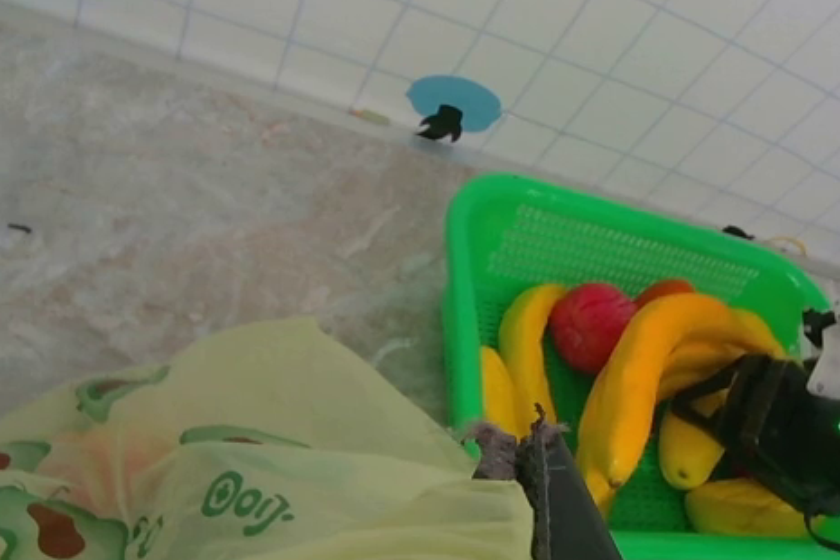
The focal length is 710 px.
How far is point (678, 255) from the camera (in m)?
0.594
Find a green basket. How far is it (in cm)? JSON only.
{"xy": [521, 233], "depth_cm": 54.8}
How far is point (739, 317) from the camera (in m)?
0.535
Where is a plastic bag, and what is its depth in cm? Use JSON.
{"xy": [244, 497], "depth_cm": 25.9}
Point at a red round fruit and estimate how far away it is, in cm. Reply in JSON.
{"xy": [593, 315], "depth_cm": 52.5}
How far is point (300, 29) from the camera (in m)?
0.579
